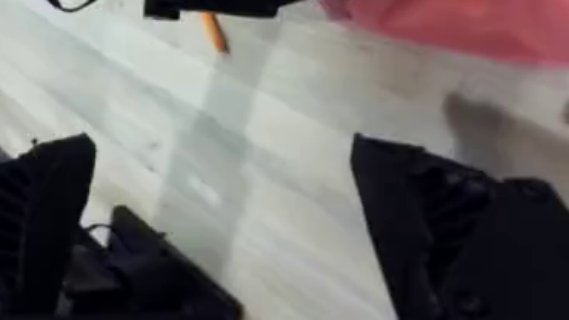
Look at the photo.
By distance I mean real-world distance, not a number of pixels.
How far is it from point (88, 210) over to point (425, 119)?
0.449 m
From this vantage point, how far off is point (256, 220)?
0.513 m
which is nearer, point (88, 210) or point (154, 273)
point (154, 273)
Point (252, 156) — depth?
0.505 m
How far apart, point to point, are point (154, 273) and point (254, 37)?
0.251 m
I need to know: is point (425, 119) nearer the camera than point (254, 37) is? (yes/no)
yes
